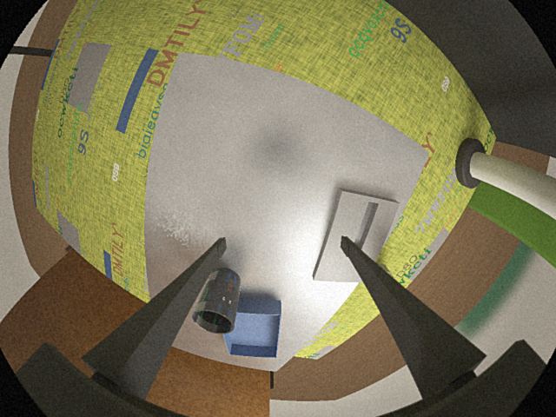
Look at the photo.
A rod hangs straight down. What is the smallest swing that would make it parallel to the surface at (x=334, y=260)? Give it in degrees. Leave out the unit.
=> 90
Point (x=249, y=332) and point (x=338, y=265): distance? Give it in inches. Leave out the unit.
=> 10
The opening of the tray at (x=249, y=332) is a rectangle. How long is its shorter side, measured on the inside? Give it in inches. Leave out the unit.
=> 4
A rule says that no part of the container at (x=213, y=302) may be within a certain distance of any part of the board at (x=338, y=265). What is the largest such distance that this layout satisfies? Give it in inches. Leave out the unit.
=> 4
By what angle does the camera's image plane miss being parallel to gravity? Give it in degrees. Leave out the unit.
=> 68
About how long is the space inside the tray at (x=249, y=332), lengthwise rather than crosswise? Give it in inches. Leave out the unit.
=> 7
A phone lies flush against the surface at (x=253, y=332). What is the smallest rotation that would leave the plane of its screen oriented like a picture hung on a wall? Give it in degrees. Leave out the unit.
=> 90
